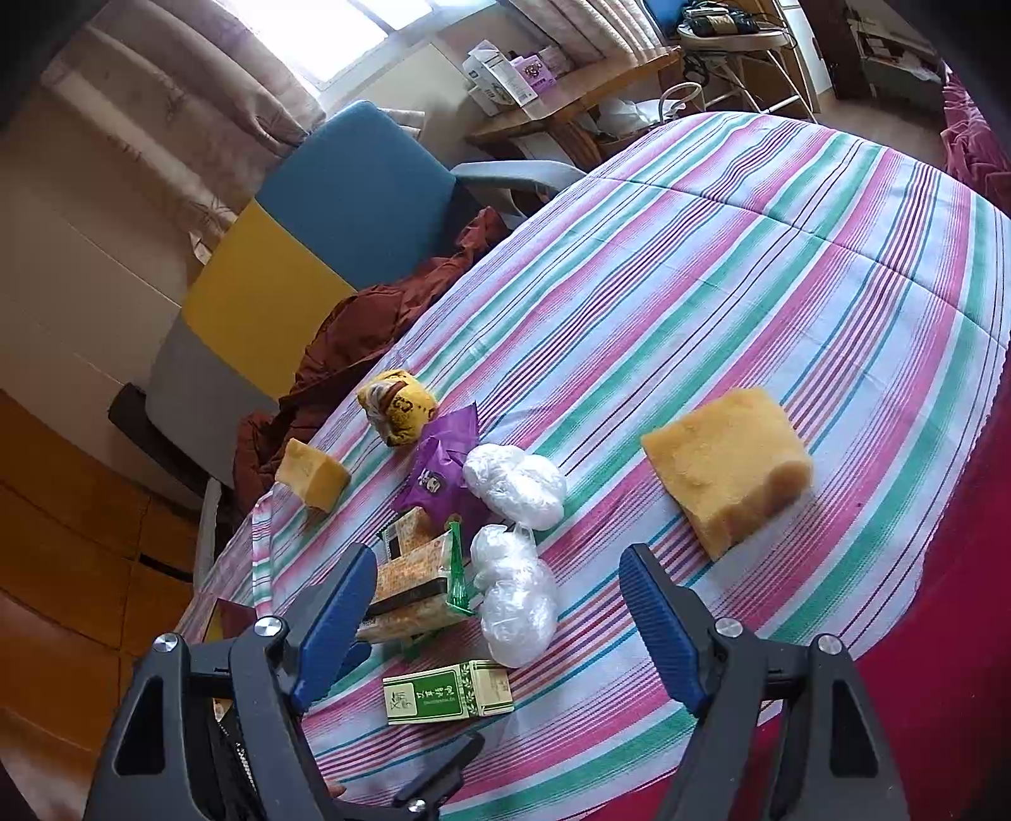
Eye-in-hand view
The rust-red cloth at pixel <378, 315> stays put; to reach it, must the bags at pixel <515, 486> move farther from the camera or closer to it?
Farther

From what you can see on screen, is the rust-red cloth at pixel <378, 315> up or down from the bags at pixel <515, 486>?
Up

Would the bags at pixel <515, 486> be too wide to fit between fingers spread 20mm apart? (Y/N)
Y

